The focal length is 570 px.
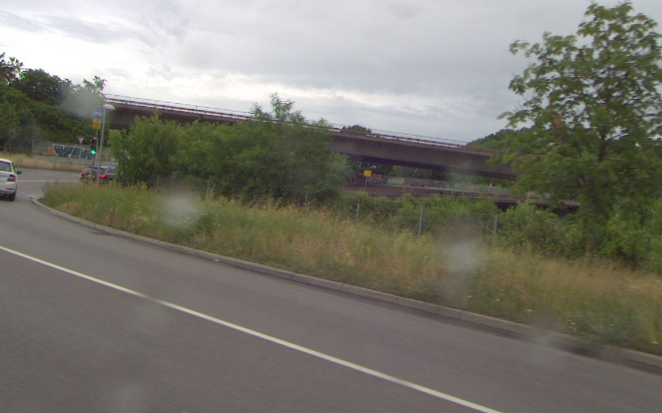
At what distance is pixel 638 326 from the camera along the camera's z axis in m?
7.55

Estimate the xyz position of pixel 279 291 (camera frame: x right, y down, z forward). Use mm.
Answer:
(-813, 1305, 9167)

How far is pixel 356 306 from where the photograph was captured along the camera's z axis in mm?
8768

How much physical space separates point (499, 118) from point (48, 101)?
70.7 meters

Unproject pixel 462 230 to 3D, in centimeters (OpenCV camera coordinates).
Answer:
(483, 84, 2076)

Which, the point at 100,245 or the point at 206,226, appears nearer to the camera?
the point at 100,245

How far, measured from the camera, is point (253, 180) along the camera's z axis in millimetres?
23753

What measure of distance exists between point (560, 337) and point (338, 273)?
4.16 meters

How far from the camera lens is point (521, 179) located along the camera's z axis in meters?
11.8

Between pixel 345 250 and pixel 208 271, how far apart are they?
2737mm

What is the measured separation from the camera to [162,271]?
31.4 feet

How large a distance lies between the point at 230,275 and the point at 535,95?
7.91 metres

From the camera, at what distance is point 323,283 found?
10254mm

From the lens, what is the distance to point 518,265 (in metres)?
11.1

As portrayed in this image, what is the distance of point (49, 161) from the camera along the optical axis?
5650 centimetres

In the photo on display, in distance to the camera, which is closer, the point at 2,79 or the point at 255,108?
the point at 255,108

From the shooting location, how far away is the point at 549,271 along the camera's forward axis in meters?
10.8

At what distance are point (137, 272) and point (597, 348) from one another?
684cm

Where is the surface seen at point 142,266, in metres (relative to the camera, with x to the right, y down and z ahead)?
(-3.16, 0.98, 9.80)

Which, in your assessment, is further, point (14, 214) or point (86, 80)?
point (86, 80)

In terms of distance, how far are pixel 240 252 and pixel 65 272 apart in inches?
177

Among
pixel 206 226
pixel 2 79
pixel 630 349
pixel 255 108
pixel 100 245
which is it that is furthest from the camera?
pixel 2 79

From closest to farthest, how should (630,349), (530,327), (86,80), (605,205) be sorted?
(630,349), (530,327), (605,205), (86,80)
